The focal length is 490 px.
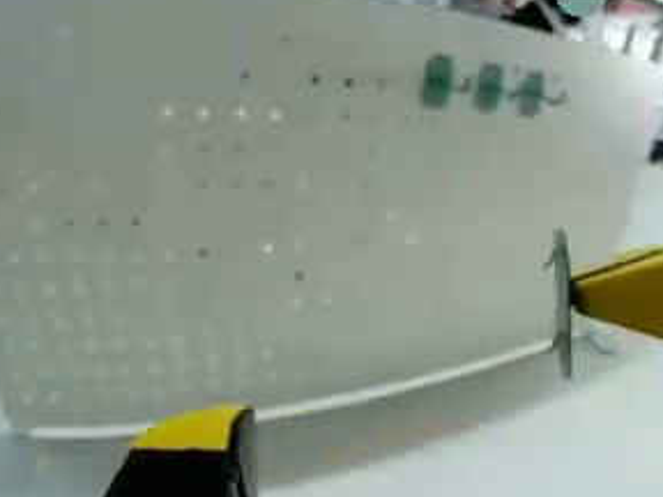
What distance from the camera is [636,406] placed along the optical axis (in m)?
0.457

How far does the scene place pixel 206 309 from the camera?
1.264 feet

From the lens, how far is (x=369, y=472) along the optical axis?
0.402 meters

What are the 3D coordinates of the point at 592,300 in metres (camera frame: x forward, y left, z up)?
(0.119, -0.069, -0.016)

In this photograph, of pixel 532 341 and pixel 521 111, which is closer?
pixel 521 111

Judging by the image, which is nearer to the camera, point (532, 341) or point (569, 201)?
point (569, 201)

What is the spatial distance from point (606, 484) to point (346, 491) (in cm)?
23.4

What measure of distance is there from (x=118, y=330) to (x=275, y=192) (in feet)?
0.563

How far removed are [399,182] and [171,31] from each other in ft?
0.704

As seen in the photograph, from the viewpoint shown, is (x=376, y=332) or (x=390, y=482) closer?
(x=390, y=482)

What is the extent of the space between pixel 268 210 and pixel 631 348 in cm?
51.2

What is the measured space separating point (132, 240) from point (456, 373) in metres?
0.366

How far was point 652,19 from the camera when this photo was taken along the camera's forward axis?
9.778 ft

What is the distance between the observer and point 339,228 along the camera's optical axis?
0.395 meters

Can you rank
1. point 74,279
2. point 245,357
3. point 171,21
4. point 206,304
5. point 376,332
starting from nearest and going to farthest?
point 171,21, point 74,279, point 206,304, point 245,357, point 376,332

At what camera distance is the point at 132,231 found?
1.112 feet

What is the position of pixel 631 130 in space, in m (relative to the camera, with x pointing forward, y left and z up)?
(0.468, -0.337, 0.132)

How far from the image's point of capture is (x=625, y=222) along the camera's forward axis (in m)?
0.533

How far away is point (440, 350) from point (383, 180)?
0.210 meters

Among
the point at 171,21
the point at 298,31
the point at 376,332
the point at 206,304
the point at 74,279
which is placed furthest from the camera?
the point at 376,332

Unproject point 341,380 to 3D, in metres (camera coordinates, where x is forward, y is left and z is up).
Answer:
(0.470, -0.005, -0.128)

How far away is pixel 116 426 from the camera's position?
1.330 ft

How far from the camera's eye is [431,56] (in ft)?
1.155
